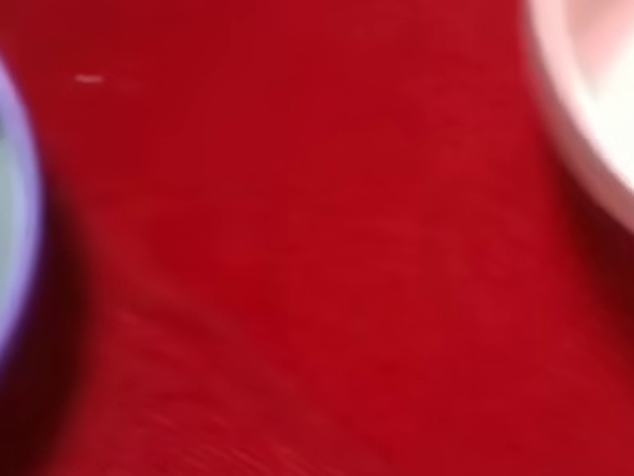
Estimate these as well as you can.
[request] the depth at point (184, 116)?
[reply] Point (184, 116) sits 13.6 inches from the camera.
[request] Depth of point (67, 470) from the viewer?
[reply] Relative to the camera, point (67, 470) sits at a depth of 12.7 inches.
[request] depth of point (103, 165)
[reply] By my estimate, point (103, 165) is 13.4 inches from the camera.
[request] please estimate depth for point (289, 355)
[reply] In this image, the depth of point (289, 355) is roughly 13.2 inches.
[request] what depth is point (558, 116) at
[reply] From the lens, point (558, 116) is about 11.8 inches away.
